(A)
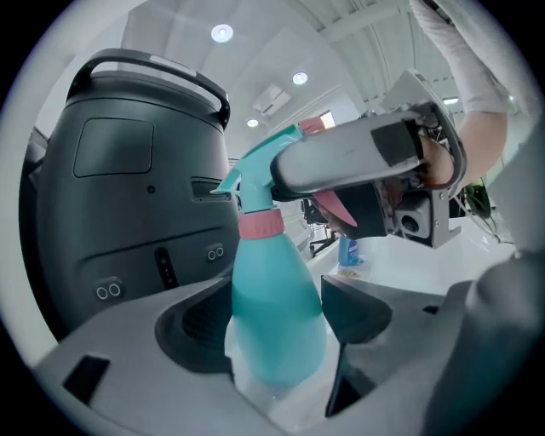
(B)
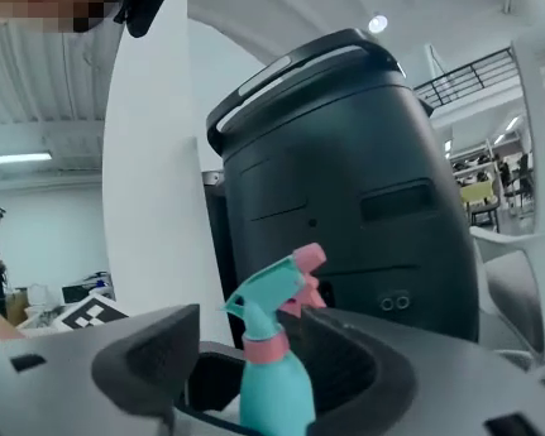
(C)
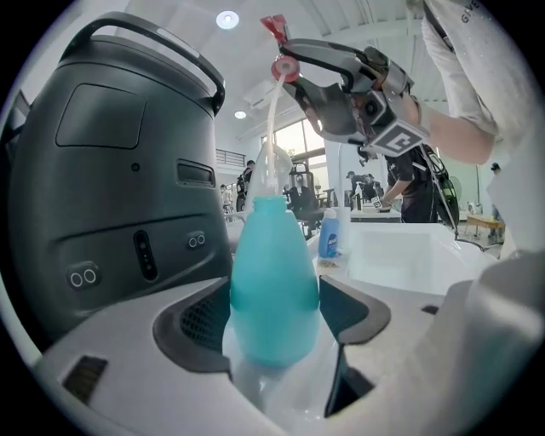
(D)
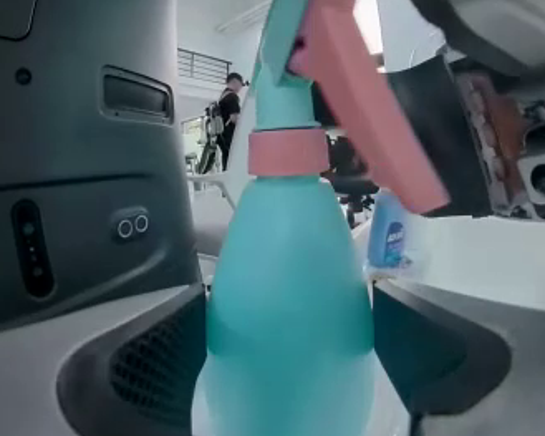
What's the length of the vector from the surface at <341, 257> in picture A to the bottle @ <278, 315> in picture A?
about 23.5 cm
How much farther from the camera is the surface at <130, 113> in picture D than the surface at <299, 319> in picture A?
19.6 cm
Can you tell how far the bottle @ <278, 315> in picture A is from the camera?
about 6.5 cm
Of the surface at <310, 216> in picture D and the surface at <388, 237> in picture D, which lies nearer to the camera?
the surface at <310, 216> in picture D
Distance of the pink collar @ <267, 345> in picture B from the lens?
about 10.7 cm
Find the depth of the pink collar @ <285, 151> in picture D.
about 7.6 cm
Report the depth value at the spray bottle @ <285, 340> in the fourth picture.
about 7.6 cm
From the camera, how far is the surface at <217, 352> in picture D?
about 8.5 cm
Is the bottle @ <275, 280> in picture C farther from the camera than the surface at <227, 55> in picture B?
nope
